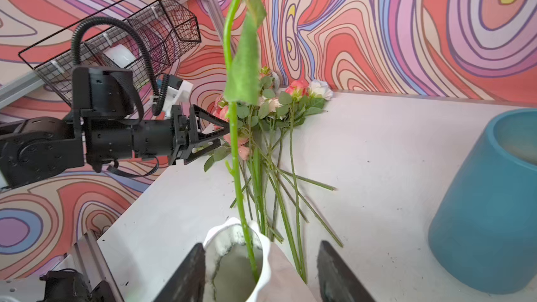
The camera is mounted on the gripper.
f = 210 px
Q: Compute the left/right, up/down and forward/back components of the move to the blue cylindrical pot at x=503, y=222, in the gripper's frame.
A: 8.8 inches right, 2.7 inches down and 3.1 inches forward.
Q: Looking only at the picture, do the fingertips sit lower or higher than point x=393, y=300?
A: Higher.
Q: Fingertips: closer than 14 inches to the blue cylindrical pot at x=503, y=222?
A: Yes.
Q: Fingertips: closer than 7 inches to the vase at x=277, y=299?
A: Yes.
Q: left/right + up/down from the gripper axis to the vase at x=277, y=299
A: 0.5 inches right and 3.8 inches down.
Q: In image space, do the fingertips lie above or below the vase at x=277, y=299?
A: Above.
